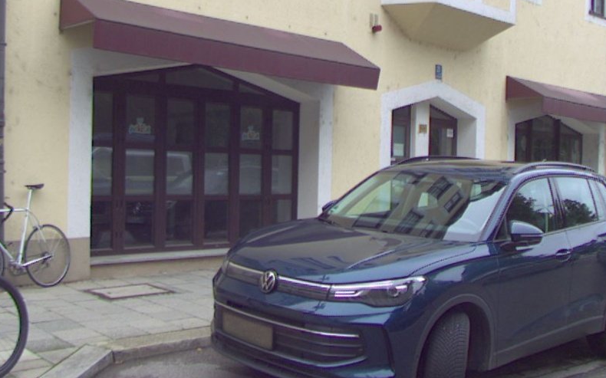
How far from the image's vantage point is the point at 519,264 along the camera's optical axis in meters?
5.53

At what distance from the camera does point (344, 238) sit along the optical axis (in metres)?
5.22

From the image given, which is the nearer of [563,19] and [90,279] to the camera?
[90,279]

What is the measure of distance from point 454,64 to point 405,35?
150cm

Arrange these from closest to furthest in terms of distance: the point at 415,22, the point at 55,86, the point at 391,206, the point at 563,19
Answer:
the point at 391,206
the point at 55,86
the point at 415,22
the point at 563,19

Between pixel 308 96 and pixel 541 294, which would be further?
pixel 308 96

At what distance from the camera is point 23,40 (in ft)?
26.7

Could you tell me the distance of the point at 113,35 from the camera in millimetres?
8055

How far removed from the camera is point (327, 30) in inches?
460

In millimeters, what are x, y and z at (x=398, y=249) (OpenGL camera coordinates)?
(600, -373, -4960)

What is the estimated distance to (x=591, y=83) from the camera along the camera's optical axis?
1837 centimetres

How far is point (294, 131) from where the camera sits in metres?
11.9

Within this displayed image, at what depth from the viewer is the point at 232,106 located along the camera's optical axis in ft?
35.7

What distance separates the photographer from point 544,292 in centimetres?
574

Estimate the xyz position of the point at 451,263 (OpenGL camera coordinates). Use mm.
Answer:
(928, -454, -4928)

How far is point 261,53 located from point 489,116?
22.6 ft

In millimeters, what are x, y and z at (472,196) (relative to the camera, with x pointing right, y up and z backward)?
(1697, -71, -7887)

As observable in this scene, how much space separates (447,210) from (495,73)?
346 inches

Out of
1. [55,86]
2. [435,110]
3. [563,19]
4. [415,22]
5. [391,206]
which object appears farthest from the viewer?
[563,19]

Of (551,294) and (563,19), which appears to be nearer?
(551,294)

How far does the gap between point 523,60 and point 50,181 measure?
1098 cm

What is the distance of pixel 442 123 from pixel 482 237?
31.7 feet

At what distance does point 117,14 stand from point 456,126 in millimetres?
8516
